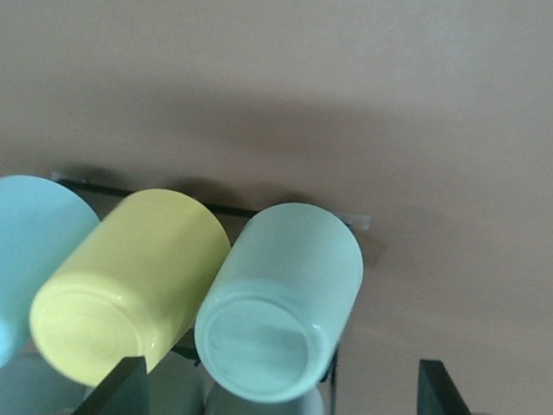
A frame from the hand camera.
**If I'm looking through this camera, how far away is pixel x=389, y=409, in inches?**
15.0 in.

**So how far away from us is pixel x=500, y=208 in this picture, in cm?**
31.7 cm.

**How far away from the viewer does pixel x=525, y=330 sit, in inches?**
13.5 in.

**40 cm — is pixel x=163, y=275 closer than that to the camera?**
Yes.

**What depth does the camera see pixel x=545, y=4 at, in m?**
0.274 m.

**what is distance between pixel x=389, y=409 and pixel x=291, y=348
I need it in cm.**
22.9 cm.

